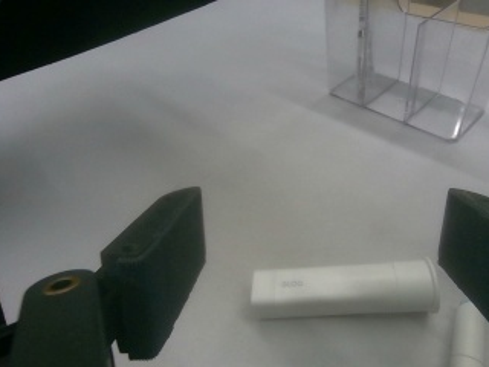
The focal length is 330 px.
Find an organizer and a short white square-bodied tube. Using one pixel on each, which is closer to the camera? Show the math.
Organizer: pixel (416, 51), depth ≈ 22.7 cm
Short white square-bodied tube: pixel (391, 286), depth ≈ 15.4 cm
Comparison: 15.4 < 22.7
Closer to the camera: short white square-bodied tube
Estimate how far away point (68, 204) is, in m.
0.25
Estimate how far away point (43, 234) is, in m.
0.23
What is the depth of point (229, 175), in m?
0.25
